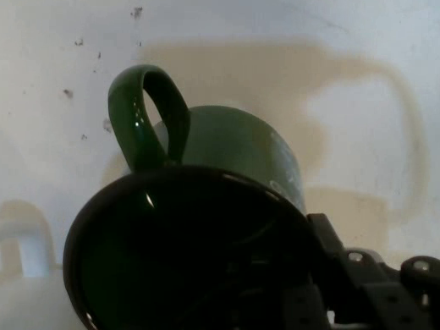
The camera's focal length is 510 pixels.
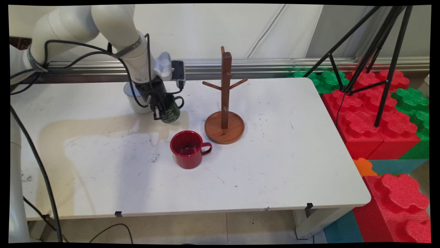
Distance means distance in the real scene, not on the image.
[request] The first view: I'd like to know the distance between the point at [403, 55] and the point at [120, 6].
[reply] My estimate is 14.3 centimetres.
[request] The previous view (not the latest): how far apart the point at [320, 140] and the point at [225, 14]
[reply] 8.0 centimetres
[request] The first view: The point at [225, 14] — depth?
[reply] Roughly 25.7 centimetres from the viewpoint.
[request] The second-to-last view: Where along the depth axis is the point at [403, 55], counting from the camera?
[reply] It's about 24.9 centimetres away.
